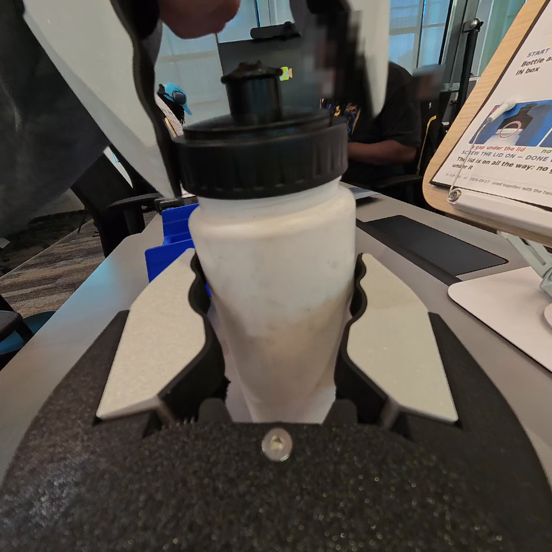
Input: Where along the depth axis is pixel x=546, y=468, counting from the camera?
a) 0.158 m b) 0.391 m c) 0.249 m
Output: a
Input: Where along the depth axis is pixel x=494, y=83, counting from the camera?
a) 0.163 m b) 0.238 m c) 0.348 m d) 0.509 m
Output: b
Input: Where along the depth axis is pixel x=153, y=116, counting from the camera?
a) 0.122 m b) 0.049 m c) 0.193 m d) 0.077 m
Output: d
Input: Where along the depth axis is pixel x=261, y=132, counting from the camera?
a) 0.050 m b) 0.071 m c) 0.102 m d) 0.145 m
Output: b
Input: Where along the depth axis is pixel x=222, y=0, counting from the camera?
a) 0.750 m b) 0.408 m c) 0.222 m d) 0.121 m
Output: d
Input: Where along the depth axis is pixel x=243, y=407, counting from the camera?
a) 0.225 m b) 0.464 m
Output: a
